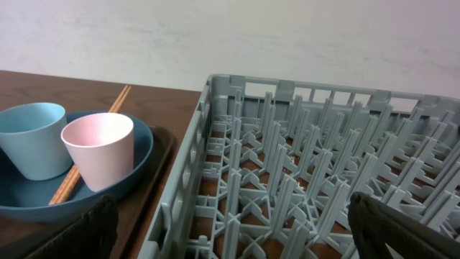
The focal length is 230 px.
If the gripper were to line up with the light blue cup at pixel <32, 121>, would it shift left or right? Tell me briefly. From what I can see, left.
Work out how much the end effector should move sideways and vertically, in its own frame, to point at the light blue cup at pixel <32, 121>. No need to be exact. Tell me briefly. The gripper should go 26 centimeters left and 5 centimeters down.
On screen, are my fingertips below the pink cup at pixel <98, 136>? Yes.
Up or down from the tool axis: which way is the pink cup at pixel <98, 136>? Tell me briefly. Shift down.
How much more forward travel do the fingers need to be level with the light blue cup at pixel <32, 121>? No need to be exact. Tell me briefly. 21 centimeters along the approach axis.
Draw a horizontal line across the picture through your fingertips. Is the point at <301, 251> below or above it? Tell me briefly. In the picture, the point at <301, 251> is below the fingertips.
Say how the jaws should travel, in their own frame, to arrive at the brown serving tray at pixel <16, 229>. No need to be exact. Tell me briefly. 23 centimeters left, 13 centimeters down and 11 centimeters forward.
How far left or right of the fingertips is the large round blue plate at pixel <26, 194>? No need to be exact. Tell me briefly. From here, 25 centimeters left.
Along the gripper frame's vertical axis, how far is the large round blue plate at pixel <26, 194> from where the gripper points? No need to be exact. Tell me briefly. It's 12 centimeters down in the gripper's frame.
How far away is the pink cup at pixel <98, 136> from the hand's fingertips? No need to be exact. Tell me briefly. 27 centimeters.
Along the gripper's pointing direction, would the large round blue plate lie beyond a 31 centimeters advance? no
